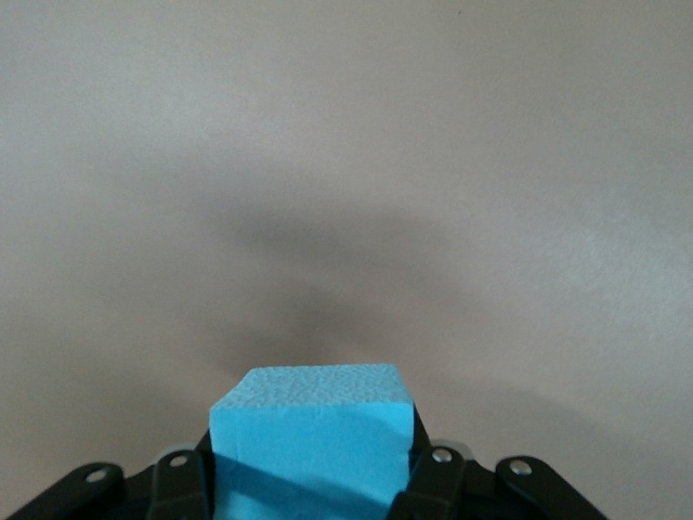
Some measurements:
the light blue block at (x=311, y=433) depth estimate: 11 cm
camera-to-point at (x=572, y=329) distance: 25 cm
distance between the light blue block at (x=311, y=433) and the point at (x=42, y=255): 34 cm
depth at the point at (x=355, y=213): 28 cm
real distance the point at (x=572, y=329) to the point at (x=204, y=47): 31 cm
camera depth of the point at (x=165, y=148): 31 cm
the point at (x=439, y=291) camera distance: 27 cm
